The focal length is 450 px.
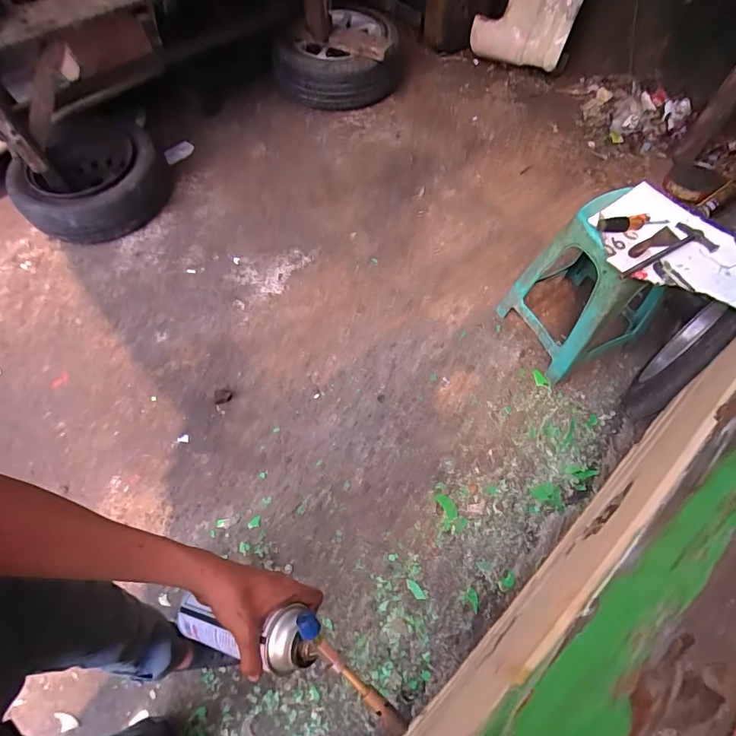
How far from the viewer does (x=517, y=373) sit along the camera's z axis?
4.570 ft

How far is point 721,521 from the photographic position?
1.478 feet

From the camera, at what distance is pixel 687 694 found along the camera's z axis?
0.319 metres

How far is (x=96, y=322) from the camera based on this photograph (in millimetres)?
1512

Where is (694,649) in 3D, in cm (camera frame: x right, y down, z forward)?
(25.5, 22.0, 34.8)

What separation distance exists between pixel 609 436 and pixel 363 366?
2.494 ft

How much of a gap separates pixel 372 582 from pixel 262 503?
35.8cm

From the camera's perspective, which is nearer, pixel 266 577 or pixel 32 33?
pixel 266 577

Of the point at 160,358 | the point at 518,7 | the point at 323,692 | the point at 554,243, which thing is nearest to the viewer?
the point at 323,692

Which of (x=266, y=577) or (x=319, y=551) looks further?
(x=319, y=551)

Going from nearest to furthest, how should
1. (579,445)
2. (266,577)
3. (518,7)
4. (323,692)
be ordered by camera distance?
1. (266,577)
2. (323,692)
3. (579,445)
4. (518,7)

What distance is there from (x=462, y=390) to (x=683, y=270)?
62.8 cm

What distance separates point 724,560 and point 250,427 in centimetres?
114.9

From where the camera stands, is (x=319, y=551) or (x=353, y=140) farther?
(x=353, y=140)

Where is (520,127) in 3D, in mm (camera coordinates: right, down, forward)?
(682, -1077, 1994)

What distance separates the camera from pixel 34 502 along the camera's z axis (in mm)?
384

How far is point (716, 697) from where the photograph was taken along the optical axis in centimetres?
29.9

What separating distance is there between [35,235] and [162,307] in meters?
0.610

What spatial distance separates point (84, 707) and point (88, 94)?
6.210ft

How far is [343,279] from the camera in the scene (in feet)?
5.151

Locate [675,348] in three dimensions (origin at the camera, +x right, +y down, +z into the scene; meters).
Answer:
(0.914, -0.058, 1.323)

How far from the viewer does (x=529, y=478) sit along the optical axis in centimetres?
124.2

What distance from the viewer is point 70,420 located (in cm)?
133.1
